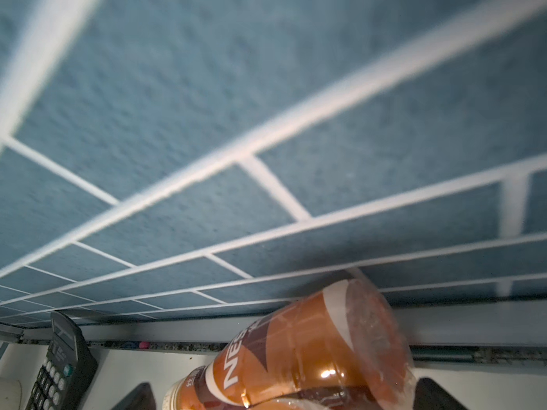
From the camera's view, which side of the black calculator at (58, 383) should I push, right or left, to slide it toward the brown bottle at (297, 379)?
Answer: left
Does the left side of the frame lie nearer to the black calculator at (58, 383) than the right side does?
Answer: yes
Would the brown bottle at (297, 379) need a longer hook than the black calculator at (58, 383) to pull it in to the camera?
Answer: no
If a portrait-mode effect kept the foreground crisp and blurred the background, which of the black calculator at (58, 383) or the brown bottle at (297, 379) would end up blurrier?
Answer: the black calculator
